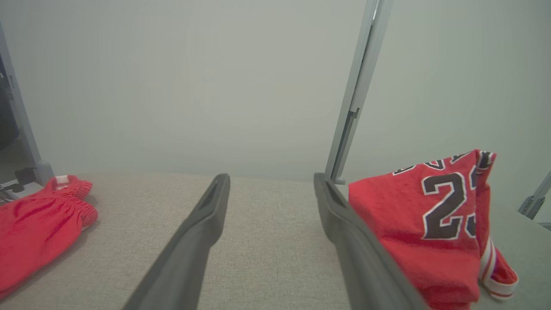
Along the camera's viewing axis, pixel x=332, y=139 is 718 millimeters out.
As the crow flies, pixel x=238, y=94 to the garment at x=435, y=223 is 553 millimeters.
From where the picture was taken, the garment at x=435, y=223 is about 210 millimeters away.
In camera coordinates, pixel x=238, y=94 has a depth of 631 millimeters.
Checking pixel x=422, y=174 against pixel x=487, y=43, the one with less depth is pixel x=422, y=174.
The camera sees pixel x=128, y=113 at a depth of 624 millimeters.
